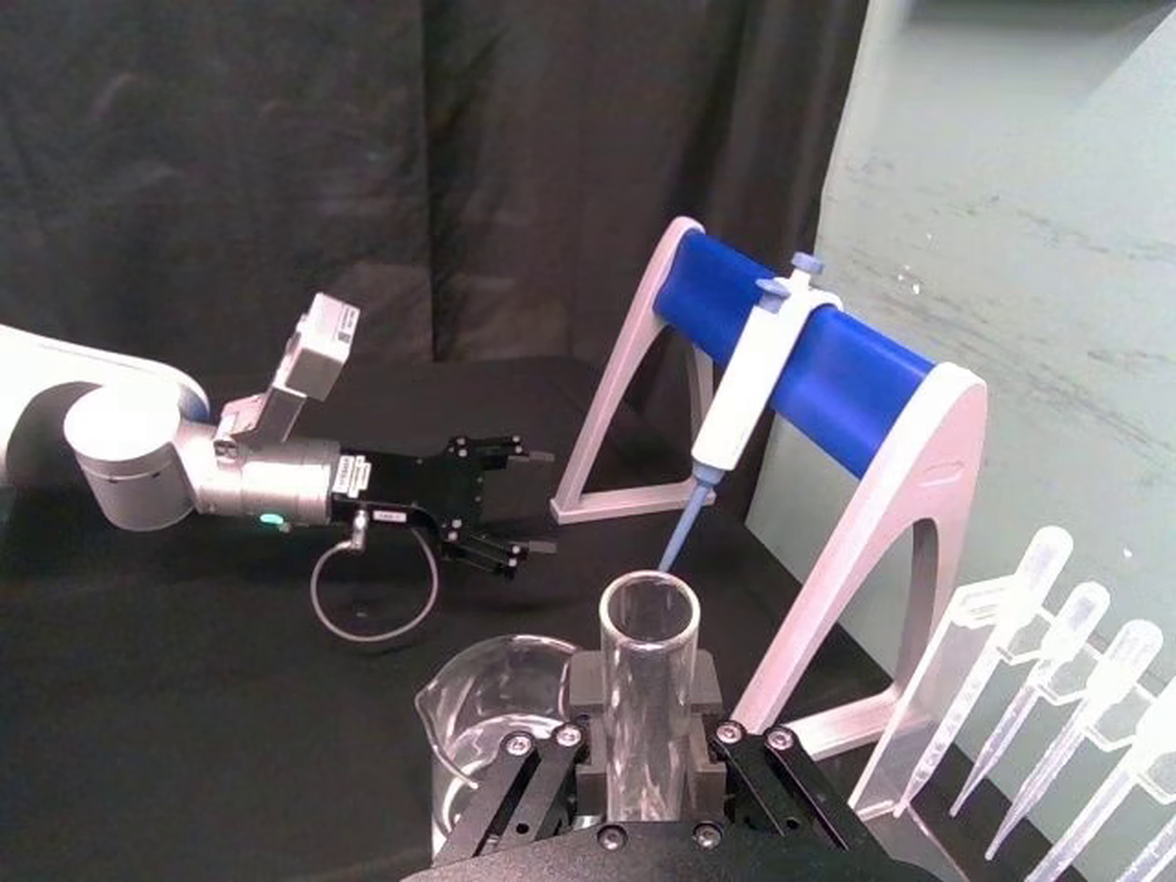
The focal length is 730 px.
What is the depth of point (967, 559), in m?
0.79
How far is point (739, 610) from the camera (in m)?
0.58
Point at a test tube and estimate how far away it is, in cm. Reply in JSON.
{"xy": [647, 607], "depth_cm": 14.0}
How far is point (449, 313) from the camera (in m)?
0.89
